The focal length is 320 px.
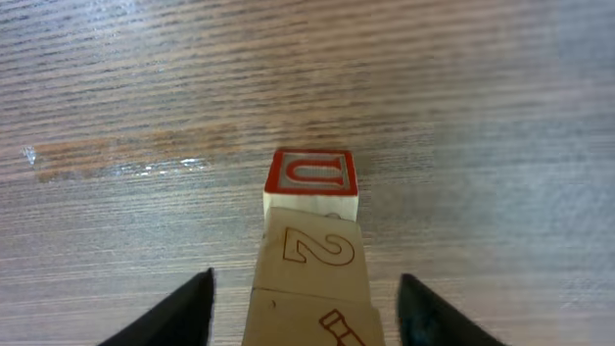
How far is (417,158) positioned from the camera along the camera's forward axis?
12.3cm

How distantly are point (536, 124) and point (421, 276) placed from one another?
86 millimetres

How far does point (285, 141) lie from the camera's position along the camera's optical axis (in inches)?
4.75

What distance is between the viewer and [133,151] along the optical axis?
0.125m

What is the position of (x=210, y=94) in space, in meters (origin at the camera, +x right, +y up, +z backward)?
(-0.034, 0.028, -0.112)

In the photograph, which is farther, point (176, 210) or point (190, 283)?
point (176, 210)

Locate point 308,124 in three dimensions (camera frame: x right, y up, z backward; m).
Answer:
(0.001, 0.018, -0.117)

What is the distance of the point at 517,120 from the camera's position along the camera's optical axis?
11.3cm

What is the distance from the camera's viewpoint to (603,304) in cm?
16.5

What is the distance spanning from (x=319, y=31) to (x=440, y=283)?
0.134 m

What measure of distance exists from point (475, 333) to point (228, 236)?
11.1 centimetres

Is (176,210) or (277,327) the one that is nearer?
(277,327)

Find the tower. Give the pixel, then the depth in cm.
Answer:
[308,248], 8.9 cm

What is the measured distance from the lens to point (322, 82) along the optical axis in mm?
108

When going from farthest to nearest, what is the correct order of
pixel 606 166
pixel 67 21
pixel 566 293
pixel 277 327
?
pixel 566 293, pixel 606 166, pixel 67 21, pixel 277 327

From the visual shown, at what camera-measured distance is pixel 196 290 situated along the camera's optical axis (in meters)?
0.080

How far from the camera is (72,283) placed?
0.171 metres

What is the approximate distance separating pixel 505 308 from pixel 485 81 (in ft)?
0.425
